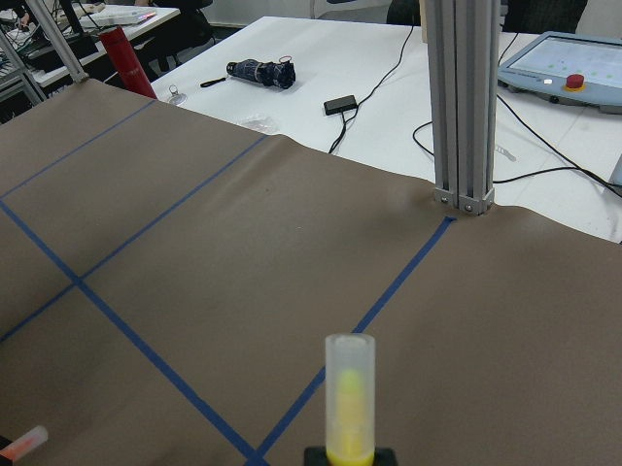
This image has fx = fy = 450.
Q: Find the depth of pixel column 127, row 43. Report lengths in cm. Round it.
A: 119 centimetres
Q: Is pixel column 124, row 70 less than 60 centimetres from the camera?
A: nope
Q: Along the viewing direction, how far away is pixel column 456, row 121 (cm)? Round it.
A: 49 centimetres
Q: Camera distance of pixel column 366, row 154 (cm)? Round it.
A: 89 centimetres
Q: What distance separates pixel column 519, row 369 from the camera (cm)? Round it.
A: 41 centimetres
